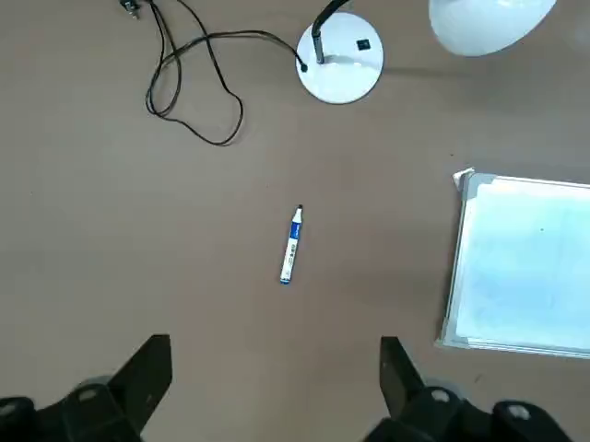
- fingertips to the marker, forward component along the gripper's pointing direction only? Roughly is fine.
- Approx. 45 cm
